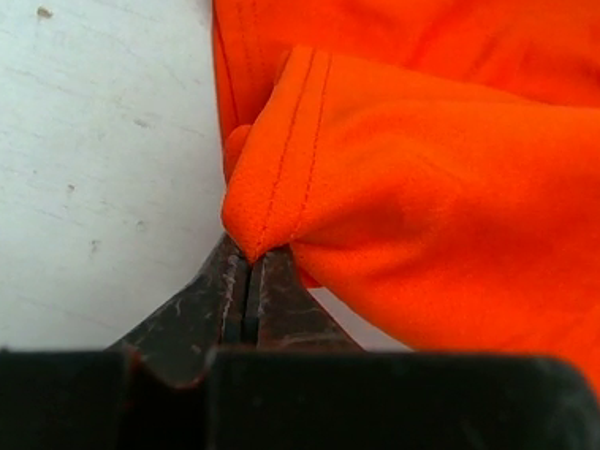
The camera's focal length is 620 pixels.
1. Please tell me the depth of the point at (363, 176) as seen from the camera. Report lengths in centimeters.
17.2 cm
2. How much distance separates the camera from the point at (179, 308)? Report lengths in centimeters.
9.9 cm
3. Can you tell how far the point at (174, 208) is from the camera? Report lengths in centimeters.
26.1 cm
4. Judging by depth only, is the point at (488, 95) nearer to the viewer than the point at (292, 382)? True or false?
False
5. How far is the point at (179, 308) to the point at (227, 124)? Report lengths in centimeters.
16.8 cm
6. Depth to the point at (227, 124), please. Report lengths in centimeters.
25.7 cm
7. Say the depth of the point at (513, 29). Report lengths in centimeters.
25.1 cm
